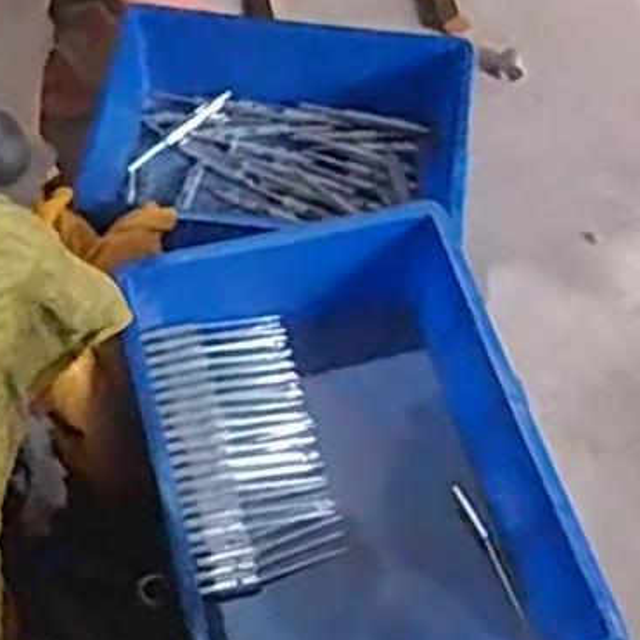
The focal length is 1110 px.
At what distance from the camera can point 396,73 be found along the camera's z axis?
1.29 meters

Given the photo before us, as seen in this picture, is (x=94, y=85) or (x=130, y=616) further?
(x=94, y=85)

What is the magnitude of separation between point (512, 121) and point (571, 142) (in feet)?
0.26

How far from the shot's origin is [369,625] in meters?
0.93

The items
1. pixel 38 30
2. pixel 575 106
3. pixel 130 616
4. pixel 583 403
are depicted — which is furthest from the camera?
pixel 575 106

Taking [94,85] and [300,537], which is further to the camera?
[94,85]

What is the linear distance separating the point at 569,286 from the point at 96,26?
2.014 ft

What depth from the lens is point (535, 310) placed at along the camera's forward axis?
4.109 ft

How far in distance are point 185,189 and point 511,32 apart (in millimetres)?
485

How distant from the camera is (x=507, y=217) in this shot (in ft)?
4.15

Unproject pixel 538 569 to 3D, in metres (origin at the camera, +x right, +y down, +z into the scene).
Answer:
(0.175, 0.200, 0.919)

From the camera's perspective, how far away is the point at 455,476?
38.81 inches

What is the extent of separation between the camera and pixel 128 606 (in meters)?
0.93

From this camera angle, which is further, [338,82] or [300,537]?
[338,82]

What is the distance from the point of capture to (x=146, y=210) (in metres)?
1.05

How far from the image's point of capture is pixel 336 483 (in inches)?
38.02

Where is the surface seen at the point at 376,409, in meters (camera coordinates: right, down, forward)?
(0.049, 0.078, 0.994)

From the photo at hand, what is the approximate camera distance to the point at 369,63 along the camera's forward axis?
1289 mm

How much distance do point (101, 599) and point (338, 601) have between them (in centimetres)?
19.5

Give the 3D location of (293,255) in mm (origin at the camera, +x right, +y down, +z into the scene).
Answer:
(-24, -58, 977)

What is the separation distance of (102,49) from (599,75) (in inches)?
24.35

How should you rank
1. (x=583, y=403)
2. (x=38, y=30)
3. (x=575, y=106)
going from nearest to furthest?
(x=38, y=30) < (x=583, y=403) < (x=575, y=106)

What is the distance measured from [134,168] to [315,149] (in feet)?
0.71
